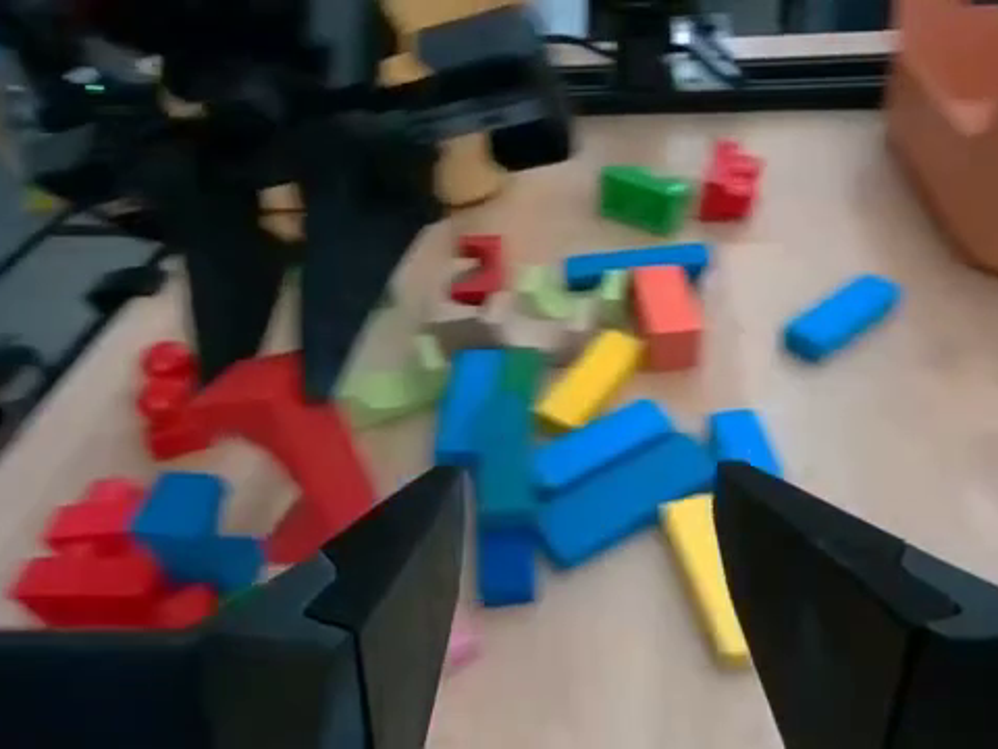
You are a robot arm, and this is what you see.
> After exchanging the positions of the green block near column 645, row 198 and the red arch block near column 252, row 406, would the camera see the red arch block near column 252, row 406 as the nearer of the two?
No.
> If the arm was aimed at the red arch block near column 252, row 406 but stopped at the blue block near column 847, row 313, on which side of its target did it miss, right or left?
Right.
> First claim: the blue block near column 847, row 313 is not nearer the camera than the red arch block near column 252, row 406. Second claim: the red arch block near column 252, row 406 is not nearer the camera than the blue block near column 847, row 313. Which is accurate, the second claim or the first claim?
The first claim.
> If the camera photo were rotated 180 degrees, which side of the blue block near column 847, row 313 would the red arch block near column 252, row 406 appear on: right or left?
Right.
